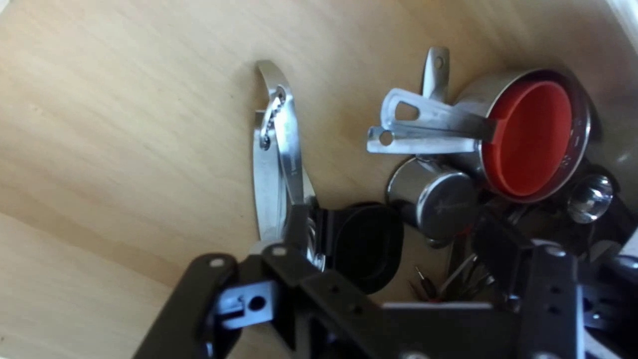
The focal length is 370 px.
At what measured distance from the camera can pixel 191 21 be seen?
183 mm

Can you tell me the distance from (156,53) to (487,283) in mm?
266

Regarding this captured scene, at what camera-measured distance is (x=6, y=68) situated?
6.46 inches

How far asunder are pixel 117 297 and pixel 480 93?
240mm

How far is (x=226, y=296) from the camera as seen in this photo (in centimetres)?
10.2

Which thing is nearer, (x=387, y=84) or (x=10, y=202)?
(x=10, y=202)

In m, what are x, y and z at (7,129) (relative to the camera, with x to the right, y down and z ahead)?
(-0.146, -0.024, 0.170)

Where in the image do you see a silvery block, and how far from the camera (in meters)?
(247, 303), 0.115 meters

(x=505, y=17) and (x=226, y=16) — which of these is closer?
(x=226, y=16)

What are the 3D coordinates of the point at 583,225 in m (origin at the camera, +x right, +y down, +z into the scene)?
(0.213, 0.036, 0.297)

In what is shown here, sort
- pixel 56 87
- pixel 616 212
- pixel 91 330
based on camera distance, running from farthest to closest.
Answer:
pixel 616 212
pixel 91 330
pixel 56 87

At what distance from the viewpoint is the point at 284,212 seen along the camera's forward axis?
222 mm

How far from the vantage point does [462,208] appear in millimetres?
231

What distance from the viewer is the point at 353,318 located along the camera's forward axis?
82mm

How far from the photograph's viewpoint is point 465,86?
245 mm

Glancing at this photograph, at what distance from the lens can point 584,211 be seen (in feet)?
0.947

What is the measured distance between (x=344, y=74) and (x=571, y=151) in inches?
6.16

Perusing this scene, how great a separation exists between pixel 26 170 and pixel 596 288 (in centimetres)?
23.9
